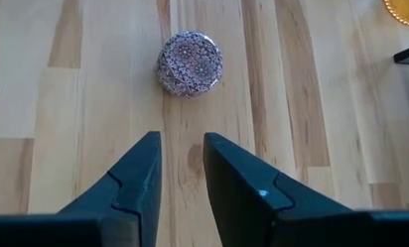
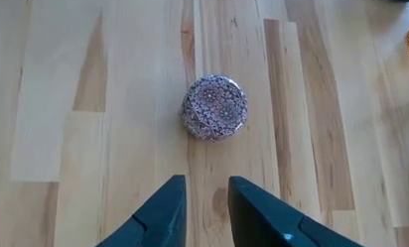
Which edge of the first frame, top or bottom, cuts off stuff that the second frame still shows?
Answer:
top
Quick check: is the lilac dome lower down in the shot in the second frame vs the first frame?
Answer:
yes
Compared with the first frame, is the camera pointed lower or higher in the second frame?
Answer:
higher
